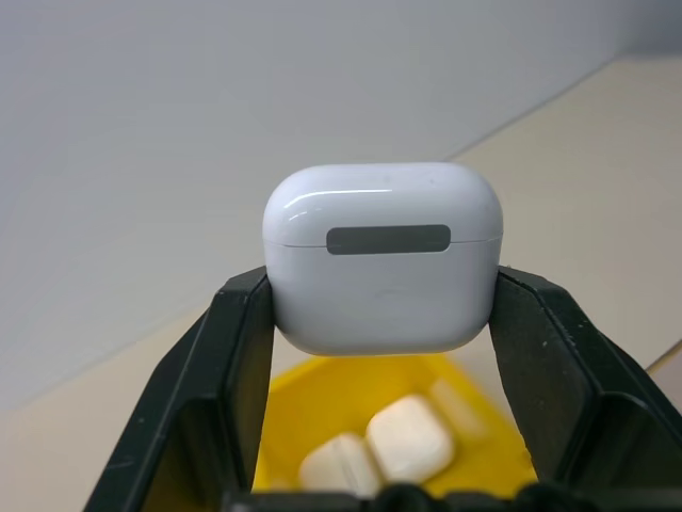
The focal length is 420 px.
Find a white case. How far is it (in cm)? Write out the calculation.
Pixel: (382, 251)
Opposite edges: (265, 262), (498, 256)
Span in the image = √((498 − 265)² + (262 − 256)²) = 233 px
True span ≈ 4.9 cm
Distance from the camera = focal length × true span ÷ span in the image = 420 × 4.9 ÷ 233 = 8.8 cm
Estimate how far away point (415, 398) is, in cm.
26.0
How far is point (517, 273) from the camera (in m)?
0.09
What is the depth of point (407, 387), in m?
0.27
